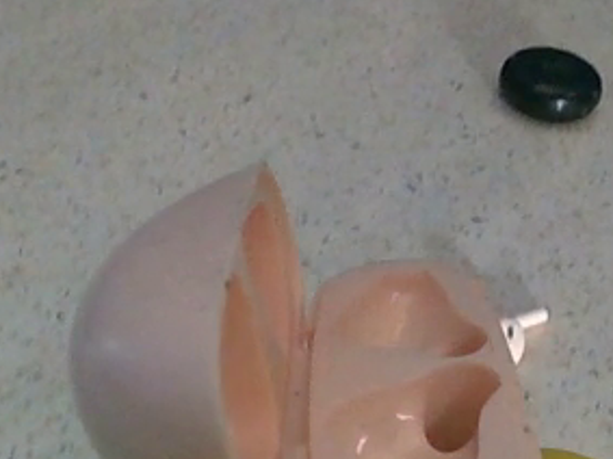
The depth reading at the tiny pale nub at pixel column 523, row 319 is 282 mm.
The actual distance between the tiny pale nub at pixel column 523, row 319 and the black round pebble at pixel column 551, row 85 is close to 140 mm.
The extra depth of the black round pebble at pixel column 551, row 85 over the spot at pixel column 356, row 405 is 298 mm.
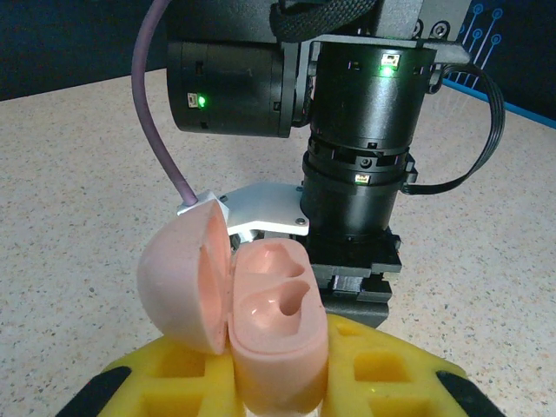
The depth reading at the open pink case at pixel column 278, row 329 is 70 mm.
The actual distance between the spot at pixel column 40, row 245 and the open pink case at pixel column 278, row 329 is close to 324 mm.
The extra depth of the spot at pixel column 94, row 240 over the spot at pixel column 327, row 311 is 113 mm.
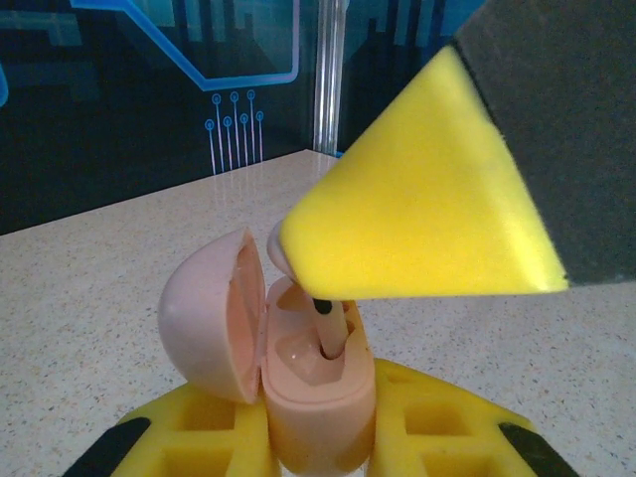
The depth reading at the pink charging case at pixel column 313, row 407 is 60 mm.
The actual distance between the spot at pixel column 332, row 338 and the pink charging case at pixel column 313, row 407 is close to 15 mm.
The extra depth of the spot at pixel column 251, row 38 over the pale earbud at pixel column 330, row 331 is 577 mm.
